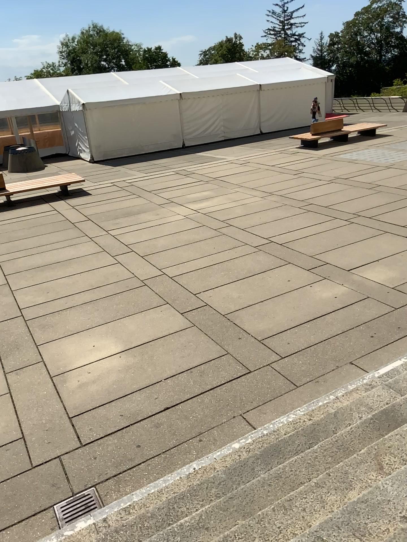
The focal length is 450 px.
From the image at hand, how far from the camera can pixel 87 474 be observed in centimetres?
342

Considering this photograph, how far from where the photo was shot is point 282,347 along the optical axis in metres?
4.84

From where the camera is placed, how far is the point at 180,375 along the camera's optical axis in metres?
4.52

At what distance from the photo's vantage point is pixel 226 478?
2982 mm

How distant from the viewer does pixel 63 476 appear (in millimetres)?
3412

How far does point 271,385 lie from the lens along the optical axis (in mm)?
4293

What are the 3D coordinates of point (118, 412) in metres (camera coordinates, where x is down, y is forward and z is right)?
(1.33, 4.03, -0.75)

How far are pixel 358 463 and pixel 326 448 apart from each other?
33 cm

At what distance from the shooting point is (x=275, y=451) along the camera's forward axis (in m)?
3.19

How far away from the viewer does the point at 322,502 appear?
2379 millimetres

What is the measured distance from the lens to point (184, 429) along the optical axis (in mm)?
3797

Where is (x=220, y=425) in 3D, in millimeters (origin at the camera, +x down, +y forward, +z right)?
(1367, 3824, 152)

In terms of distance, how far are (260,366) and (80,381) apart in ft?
5.97

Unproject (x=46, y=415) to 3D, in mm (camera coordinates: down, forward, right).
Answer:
(1355, 4059, -1408)

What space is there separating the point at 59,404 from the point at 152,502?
1655 millimetres
